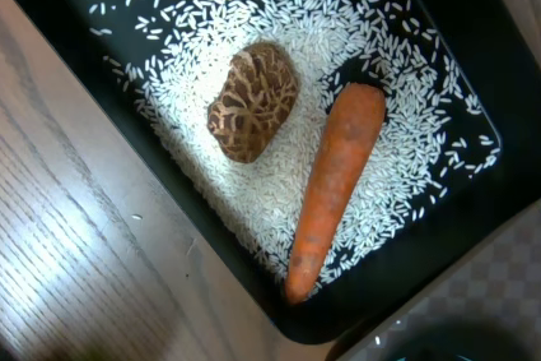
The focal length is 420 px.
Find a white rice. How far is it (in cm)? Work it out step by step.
Location: (320, 27)
Edge pixels: (195, 184), (418, 21)
Size in the image = √((418 − 195)² + (184 − 21)²) = 276 px
Real size ≈ 16.0 cm
Distance = focal length × real size / size in the image = 420 × 16.0 / 276 = 24.3 cm
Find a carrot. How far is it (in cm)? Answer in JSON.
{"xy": [357, 112], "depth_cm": 22.1}
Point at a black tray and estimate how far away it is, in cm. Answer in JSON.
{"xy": [467, 15], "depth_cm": 21.8}
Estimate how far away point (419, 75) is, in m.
0.243
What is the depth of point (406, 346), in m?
0.283
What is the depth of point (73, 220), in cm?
26.1
